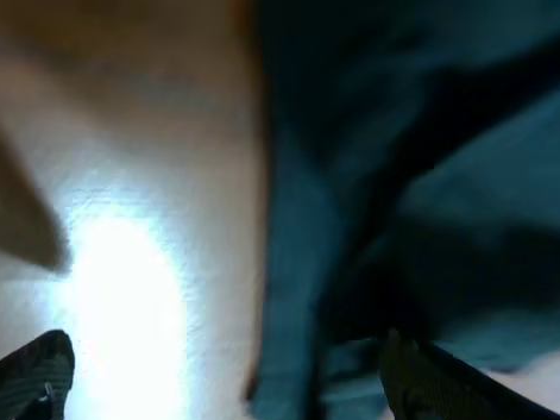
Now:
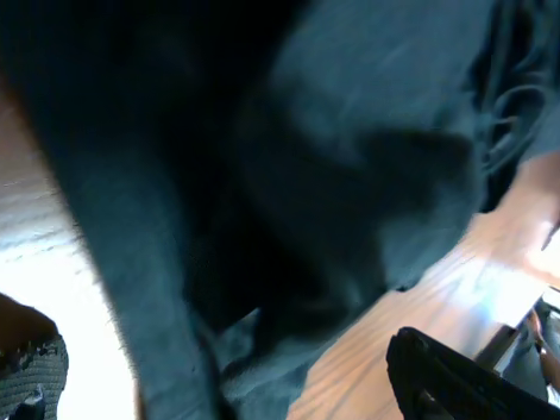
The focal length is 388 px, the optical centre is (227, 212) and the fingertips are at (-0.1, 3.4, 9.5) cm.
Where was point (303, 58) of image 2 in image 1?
[468, 164]
